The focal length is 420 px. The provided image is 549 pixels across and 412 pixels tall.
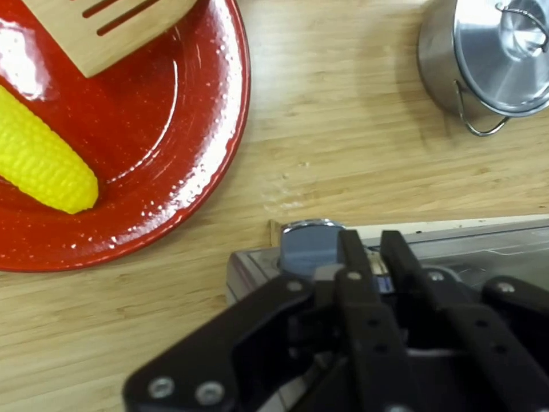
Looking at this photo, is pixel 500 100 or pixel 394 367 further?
pixel 500 100

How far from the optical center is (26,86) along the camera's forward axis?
0.268m

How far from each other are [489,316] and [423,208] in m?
0.272

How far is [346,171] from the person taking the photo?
0.335 m

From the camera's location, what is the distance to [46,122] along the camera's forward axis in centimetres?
27.3

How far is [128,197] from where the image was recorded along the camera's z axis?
28.1 cm

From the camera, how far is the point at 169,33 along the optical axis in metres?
0.284

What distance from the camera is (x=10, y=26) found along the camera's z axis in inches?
10.35

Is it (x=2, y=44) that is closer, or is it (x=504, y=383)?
(x=504, y=383)

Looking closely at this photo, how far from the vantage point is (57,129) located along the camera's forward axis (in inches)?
10.81

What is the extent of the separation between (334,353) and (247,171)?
20.4 cm

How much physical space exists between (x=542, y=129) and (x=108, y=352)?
1.369 feet

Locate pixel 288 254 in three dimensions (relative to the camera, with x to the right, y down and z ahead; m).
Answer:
(0.007, 0.024, 0.205)

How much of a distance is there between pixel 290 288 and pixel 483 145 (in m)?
0.320

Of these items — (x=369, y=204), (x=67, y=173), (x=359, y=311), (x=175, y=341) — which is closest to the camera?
(x=359, y=311)

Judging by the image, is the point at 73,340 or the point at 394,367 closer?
the point at 394,367

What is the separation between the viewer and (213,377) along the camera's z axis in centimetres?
8.8

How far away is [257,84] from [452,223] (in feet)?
0.562

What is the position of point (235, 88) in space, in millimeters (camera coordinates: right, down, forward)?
(-26, -79, 286)

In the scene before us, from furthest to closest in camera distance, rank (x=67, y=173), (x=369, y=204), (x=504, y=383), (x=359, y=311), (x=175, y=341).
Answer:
(x=369, y=204), (x=175, y=341), (x=67, y=173), (x=359, y=311), (x=504, y=383)

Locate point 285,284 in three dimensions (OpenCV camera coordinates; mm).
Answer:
(3, 22, 120)

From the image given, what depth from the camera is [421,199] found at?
356 millimetres

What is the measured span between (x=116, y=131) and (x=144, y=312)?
127 mm
